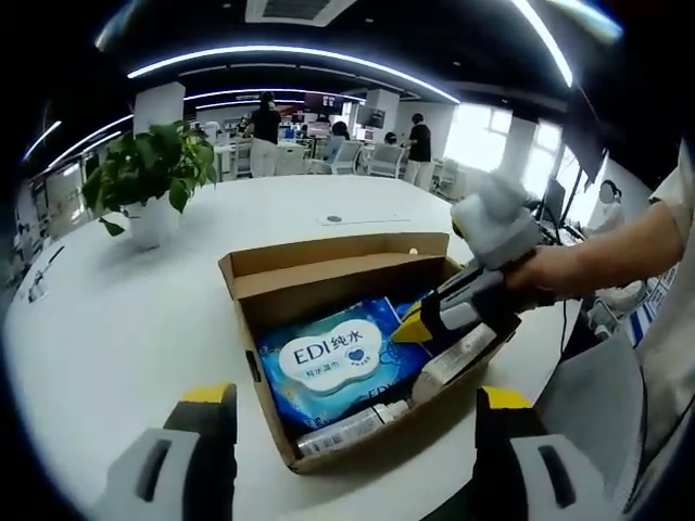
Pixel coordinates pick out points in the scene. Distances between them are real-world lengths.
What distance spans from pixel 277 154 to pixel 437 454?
119.35 inches

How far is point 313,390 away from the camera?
191 millimetres

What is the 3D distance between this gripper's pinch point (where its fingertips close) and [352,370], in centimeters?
9.0

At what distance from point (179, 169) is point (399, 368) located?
0.548m

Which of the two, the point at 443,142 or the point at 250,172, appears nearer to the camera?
the point at 250,172

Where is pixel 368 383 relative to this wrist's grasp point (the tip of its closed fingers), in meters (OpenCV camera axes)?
(0.012, 0.044, 0.077)

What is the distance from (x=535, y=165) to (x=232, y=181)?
470.0cm

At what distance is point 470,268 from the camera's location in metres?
0.225

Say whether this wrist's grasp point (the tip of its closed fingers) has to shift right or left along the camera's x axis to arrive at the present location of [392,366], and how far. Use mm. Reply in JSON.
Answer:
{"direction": "right", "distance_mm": 37}

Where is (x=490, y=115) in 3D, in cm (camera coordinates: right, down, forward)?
(276.3, -351.9, 321.9)

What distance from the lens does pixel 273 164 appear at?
7.705 ft

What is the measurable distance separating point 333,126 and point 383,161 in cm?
92.3

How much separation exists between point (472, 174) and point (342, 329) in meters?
4.992

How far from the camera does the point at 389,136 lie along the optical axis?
8.830ft

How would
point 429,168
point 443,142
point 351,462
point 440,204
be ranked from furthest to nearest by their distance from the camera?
point 443,142 → point 429,168 → point 440,204 → point 351,462

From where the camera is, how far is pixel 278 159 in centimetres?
243.4

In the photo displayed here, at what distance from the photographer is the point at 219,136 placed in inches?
137.20

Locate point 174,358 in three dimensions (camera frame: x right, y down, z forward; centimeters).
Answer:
(-23.1, 9.4, 20.7)

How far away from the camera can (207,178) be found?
1.404 feet

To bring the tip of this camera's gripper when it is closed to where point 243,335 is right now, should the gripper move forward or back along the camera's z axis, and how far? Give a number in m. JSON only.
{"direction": "forward", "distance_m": 0.037}

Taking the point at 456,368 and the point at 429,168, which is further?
the point at 429,168

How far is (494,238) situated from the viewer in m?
0.159

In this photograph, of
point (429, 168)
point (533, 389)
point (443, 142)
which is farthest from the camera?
point (443, 142)

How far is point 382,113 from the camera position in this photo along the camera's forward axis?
2.959 metres

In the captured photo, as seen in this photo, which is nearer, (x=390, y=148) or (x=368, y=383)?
(x=368, y=383)

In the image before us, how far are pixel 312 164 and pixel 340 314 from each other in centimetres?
290.4

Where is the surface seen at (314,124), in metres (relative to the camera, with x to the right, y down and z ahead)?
(-0.616, -2.227, 2.597)
